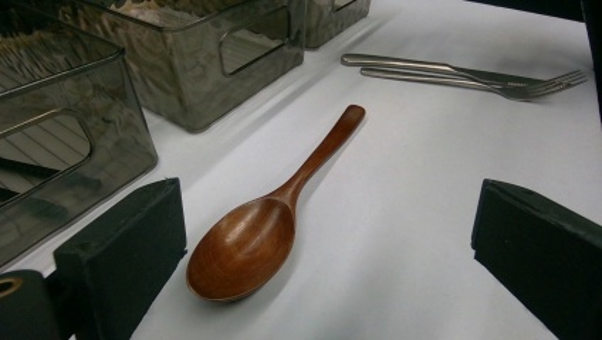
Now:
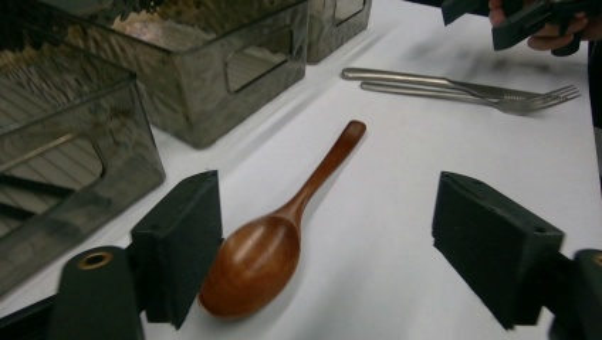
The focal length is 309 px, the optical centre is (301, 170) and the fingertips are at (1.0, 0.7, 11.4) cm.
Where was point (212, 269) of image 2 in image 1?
[202, 252]
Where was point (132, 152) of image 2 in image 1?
[122, 133]
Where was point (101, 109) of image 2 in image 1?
[87, 85]
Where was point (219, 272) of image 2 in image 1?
[210, 255]
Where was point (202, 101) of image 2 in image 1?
[196, 83]
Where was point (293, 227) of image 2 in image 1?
[288, 210]
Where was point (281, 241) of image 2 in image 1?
[276, 223]
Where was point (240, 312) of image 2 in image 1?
[232, 295]
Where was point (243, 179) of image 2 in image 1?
[238, 162]
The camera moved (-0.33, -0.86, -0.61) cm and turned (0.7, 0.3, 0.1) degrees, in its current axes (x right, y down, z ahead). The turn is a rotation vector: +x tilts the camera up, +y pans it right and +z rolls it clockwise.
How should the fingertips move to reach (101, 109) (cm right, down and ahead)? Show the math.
In image 1: (87, 85)
Lens distortion: small
Without the rotation = (87, 85) rotated by (-0.7, -0.3, -0.1) degrees = (85, 89)
Shift in y = 89 − 109 = -20 px
Pixels from centre = 89 − 170 = -81 px
Depth = (focal length × move down − pixels from centre × move ahead) / shift = (309 × (-0.86) − (-81) × (-0.61)) / (-20) = (-265.74 − 49.41) / (-20) = -315.15 / (-20) = 15.8 cm
Right of the camera = (x − centre x) × depth / focal length = (101 − 301) × 15.8 / 309 = -10.2 cm
Down from the camera = (y − centre y) × depth / focal length = (109 − 170) × 15.8 / 309 = -3.1 cm
Offset = (right, down, depth) − fingertips = (-10.2, -3.1, 15.8) − (1.0, 0.7, 11.4) = (-11.2, -3.8, 4.4) cm
Between the fingers? no
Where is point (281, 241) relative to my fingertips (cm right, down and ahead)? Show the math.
In image 1: (276, 223)
Lens distortion: small
Without the rotation = (276, 223) rotated by (-0.7, -0.3, -0.1) degrees = (274, 227)
Shift in y = 227 − 241 = -14 px
Pixels from centre = 227 − 170 = 57 px
Depth = (focal length × move down − pixels from centre × move ahead) / shift = (309 × (-0.86) − 57 × (-0.61)) / (-14) = (-265.74 − (-34.77)) / (-14) = -230.97 / (-14) = 16.5 cm
Right of the camera = (x − centre x) × depth / focal length = (281 − 301) × 16.5 / 309 = -1.1 cm
Down from the camera = (y − centre y) × depth / focal length = (241 − 170) × 16.5 / 309 = 3.8 cm
Offset = (right, down, depth) − fingertips = (-1.1, 3.8, 16.5) − (1.0, 0.7, 11.4) = (-2.1, 3.1, 5.1) cm
Between the fingers? no
